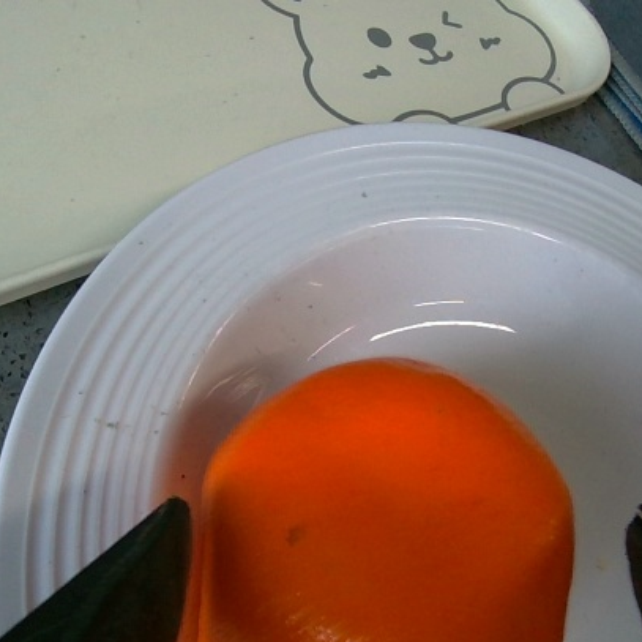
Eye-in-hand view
- tcp to the plate seen at (494,256) along the approach axis, how far
No need to be exact. Reply in plain English.
- The remaining forward travel before the fingers are even with the plate seen at (494,256) is 9 cm.
- does the gripper need to shift left to line up with the plate seen at (494,256)
- No
